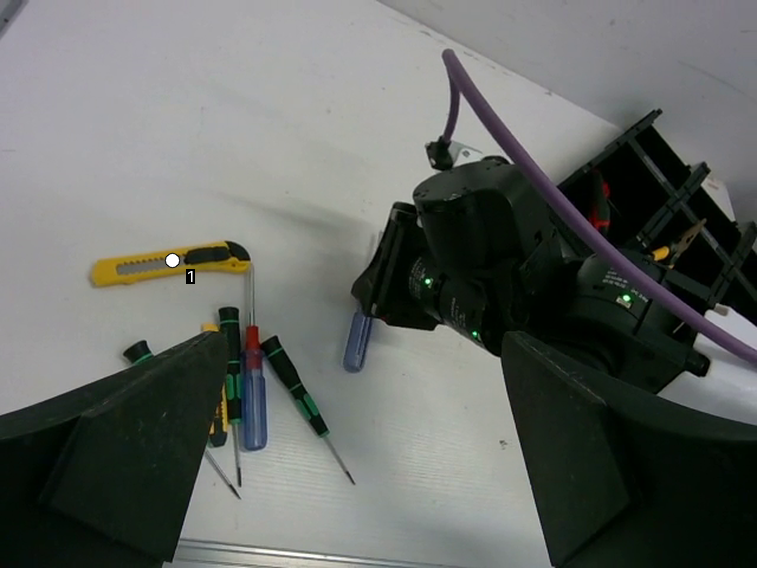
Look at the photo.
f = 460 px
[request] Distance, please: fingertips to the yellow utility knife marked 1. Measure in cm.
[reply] 30
